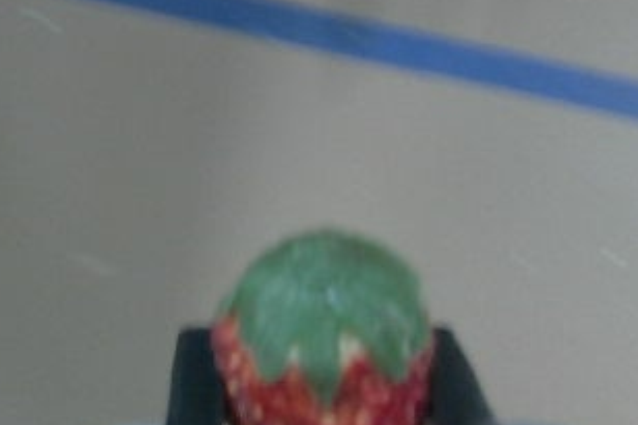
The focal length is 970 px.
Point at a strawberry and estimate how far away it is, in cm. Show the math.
Pixel: (322, 338)
Opposite edges: (222, 380), (432, 332)
Size in the image = sqrt((432 - 222)^2 + (380 - 332)^2) = 215 px
Actual size: about 3.0 cm
Distance = focal length * actual size / size in the image = 970 * 3.0 / 215 = 13.5 cm
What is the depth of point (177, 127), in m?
0.225
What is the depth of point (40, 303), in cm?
24.0
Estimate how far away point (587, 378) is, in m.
0.268
